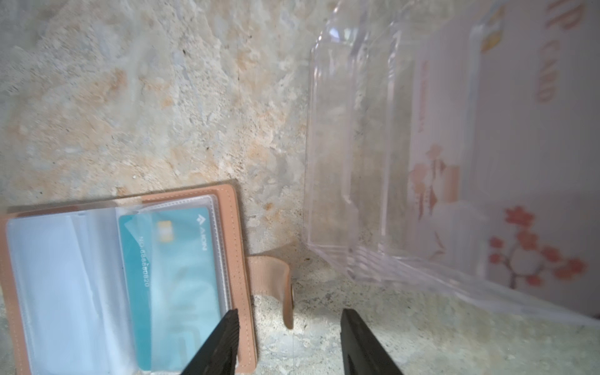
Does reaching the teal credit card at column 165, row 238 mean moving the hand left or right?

left

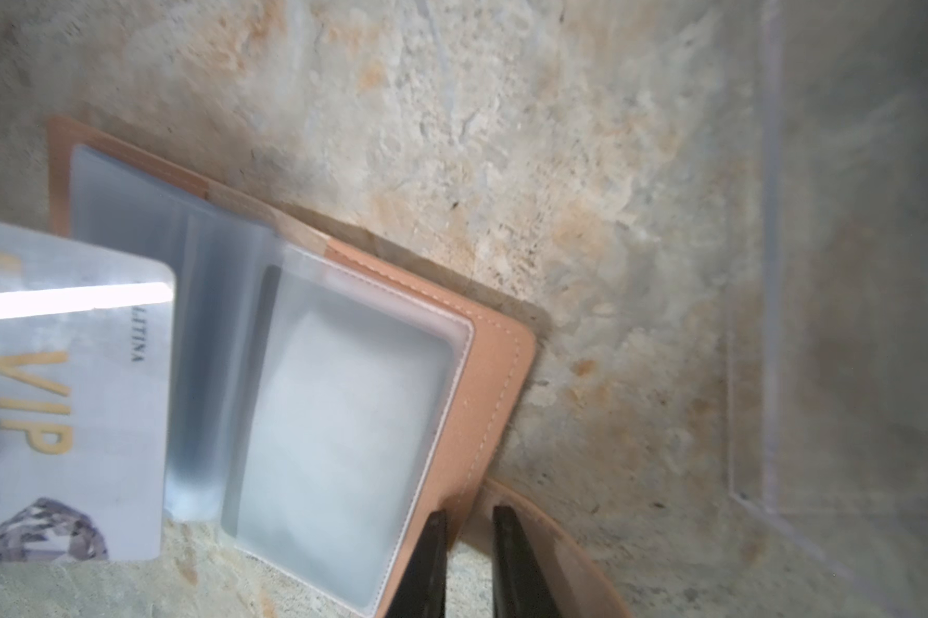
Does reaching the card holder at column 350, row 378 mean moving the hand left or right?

left

